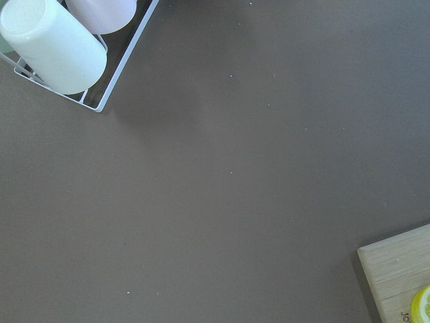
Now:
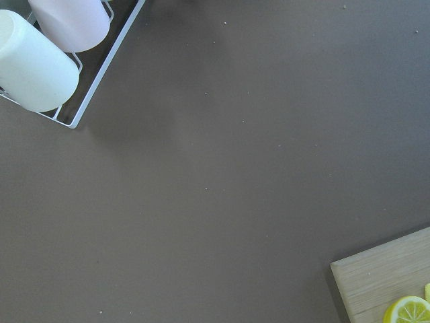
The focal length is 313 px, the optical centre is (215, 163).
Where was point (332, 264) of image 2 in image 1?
[359, 249]
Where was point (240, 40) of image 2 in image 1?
[266, 20]
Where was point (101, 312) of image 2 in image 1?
[128, 292]
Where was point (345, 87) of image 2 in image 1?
[374, 69]
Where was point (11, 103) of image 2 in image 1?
[38, 87]
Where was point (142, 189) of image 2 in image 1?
[167, 172]
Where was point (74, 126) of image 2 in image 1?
[100, 110]
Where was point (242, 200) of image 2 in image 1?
[268, 184]
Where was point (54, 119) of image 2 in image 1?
[81, 103]
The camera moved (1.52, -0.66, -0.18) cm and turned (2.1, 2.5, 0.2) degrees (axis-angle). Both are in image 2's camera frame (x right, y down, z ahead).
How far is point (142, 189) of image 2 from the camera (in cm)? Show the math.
Same point in image 1: (167, 172)
Lens distortion: small
With the camera's turn undone = (167, 172) rotated by (-2.1, -2.5, -0.2) degrees = (153, 184)
Parallax in x = 153 - 142 = 11 px
Pixels from centre = 153 - 215 = -62 px
Depth = (focal length * move right - pixels from centre * move ahead) / parallax = (313 * 1.52 - (-62) * (-0.18)) / 11 = (475.76 - 11.16) / 11 = 464.6 / 11 = 42.2 cm
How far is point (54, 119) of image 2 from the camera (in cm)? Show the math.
Same point in image 1: (81, 103)
Lens distortion: small
With the camera's turn undone = (81, 103) rotated by (-2.1, -2.5, -0.2) degrees = (65, 114)
Parallax in x = 65 - 54 = 11 px
Pixels from centre = 65 - 215 = -150 px
Depth = (focal length * move right - pixels from centre * move ahead) / parallax = (313 * 1.52 - (-150) * (-0.18)) / 11 = (475.76 - 27) / 11 = 448.76 / 11 = 40.8 cm
